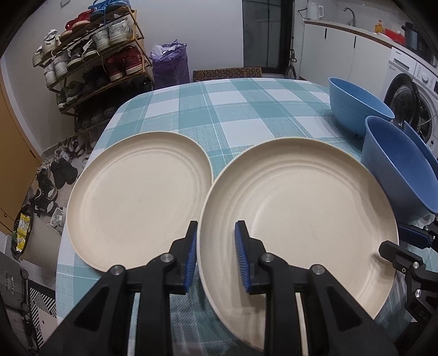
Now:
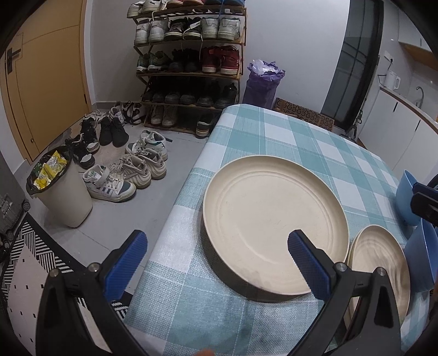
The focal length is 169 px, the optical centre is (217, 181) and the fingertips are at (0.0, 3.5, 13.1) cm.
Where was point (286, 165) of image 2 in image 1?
[146, 138]
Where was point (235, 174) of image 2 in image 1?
[99, 170]
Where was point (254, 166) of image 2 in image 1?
[119, 154]
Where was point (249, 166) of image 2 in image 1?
[114, 156]
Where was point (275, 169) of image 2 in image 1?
[138, 147]
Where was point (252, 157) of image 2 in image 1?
[111, 148]
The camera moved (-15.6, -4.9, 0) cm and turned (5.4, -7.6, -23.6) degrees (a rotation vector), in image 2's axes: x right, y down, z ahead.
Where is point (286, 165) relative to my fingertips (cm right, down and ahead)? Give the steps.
Match in image 1: (146, 138)
Lens distortion: too large to triangulate
Depth ≈ 25.0 cm
Right of the camera ≈ 10.9 cm
Down from the camera ≈ -2.5 cm
From the fingertips = (right, down, depth) - fingertips = (10.9, -2.5, 25.0) - (0.0, 3.5, 13.1) = (10.9, -6.0, 11.9) cm
Between the fingers? no
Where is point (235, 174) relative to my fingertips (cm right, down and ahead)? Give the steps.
Match in image 1: (99, 170)
Lens distortion: too large to triangulate
Depth ≈ 23.0 cm
Right of the camera = (x - centre x) · depth / focal length = (235 - 217) · 23.0 / 169 = 2.4 cm
Down from the camera = (y - centre y) · depth / focal length = (174 - 181) · 23.0 / 169 = -1.0 cm
From the fingertips = (right, down, depth) - fingertips = (2.4, -1.0, 23.0) - (0.0, 3.5, 13.1) = (2.4, -4.5, 9.9) cm
Between the fingers? no
